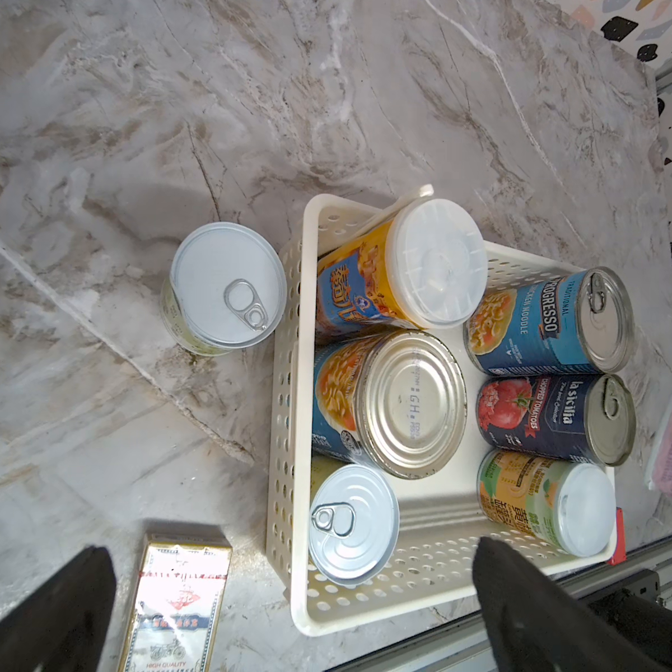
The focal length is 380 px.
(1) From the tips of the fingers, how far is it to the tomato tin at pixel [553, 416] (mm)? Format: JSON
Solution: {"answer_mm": 323}
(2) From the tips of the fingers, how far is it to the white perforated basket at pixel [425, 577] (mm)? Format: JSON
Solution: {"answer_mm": 237}
